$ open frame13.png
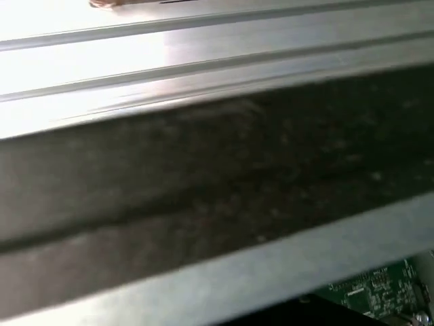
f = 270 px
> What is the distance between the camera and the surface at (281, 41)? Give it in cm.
22.1
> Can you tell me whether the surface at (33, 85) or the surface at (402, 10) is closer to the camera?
surface at (33, 85)
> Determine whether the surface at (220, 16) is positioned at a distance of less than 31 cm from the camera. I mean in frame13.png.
yes
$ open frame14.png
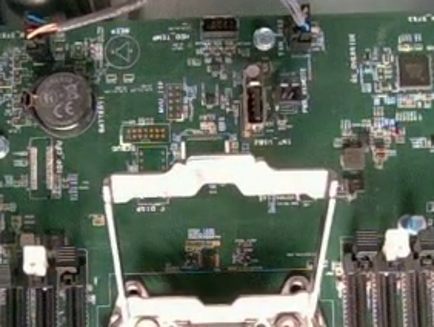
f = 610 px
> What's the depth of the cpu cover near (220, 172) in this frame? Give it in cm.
15.6
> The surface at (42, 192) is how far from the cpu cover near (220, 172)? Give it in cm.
8.1
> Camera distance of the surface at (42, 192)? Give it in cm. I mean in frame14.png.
20.9
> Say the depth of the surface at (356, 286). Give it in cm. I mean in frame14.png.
20.4
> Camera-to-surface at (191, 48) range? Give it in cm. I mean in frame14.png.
21.9
